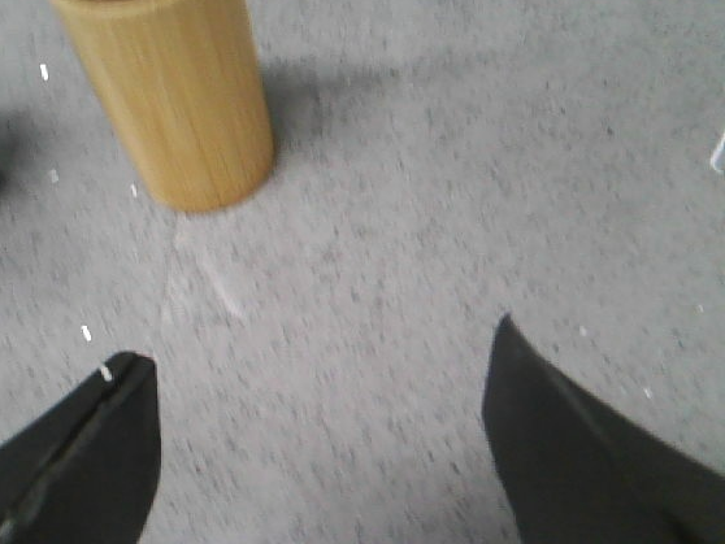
approach-axis distance from the jaw tips to the wooden cylinder at [163, 43]	16.6 cm.
the wooden cylinder at [163, 43] offset from gripper (L/R)	6.1 cm to the left.
Up/down to aim the jaws at the wooden cylinder at [163, 43] (camera frame)	Up.
